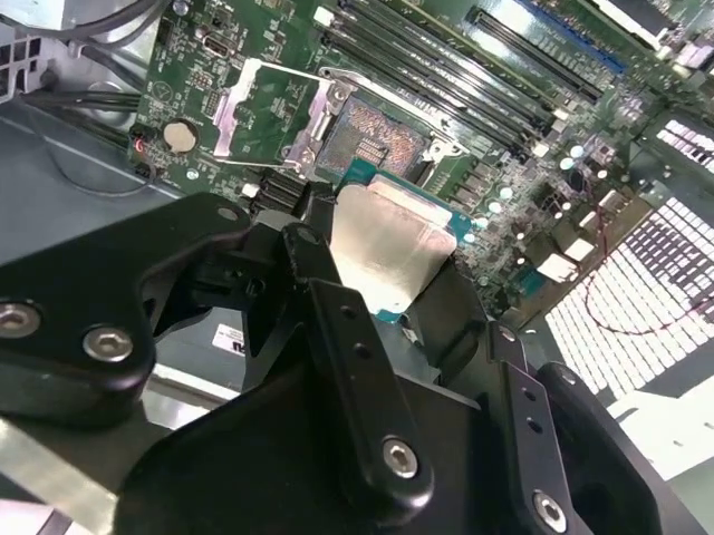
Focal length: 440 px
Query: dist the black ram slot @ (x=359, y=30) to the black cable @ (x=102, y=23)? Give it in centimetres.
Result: about 12.9 centimeters
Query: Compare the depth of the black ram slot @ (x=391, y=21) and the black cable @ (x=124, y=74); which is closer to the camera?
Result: the black ram slot
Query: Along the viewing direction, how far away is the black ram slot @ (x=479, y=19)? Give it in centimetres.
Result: about 23.9 centimeters
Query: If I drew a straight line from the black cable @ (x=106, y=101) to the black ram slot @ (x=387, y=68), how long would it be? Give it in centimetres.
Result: about 18.3 centimeters
